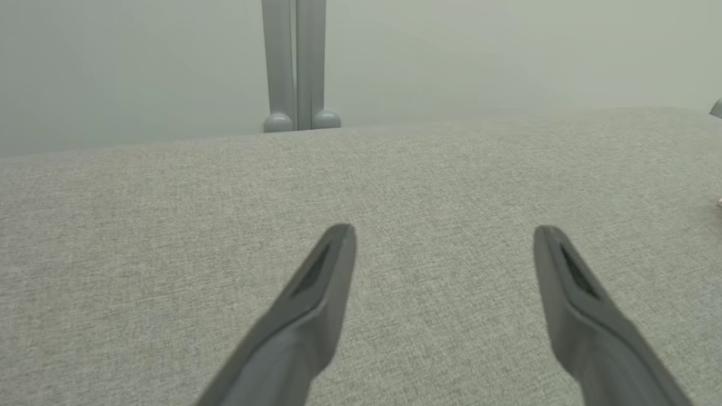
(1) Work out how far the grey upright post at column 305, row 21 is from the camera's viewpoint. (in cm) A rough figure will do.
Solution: About 59 centimeters.
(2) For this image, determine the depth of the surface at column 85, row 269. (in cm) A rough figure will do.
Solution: About 22 centimeters.
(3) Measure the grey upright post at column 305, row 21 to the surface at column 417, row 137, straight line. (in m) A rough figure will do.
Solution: About 0.31 meters.
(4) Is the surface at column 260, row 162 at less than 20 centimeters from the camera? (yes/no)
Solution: No.
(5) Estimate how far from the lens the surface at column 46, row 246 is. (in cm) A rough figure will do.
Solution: About 23 centimeters.
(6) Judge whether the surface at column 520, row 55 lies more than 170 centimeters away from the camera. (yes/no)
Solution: No.
